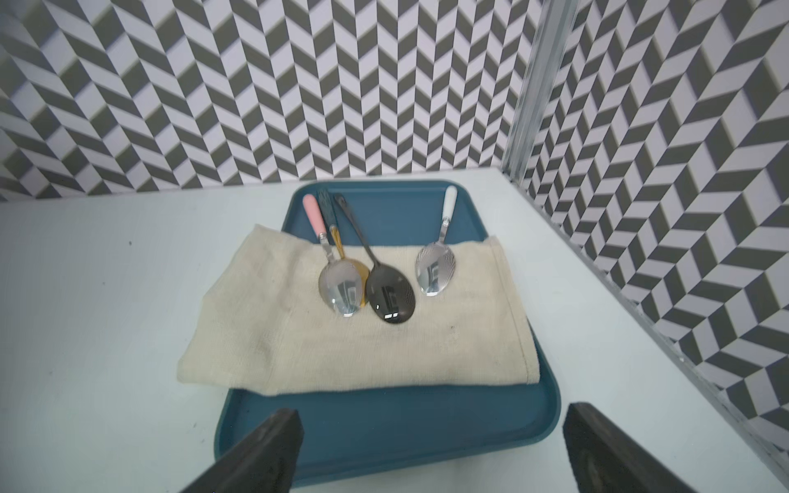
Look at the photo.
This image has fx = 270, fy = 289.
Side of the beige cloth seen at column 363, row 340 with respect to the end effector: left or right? left
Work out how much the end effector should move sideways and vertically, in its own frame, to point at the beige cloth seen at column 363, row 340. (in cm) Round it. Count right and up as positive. [-4, -6]
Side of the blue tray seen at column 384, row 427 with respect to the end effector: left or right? left
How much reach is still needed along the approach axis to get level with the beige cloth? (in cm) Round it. 10
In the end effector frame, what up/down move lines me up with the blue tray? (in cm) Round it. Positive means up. -8
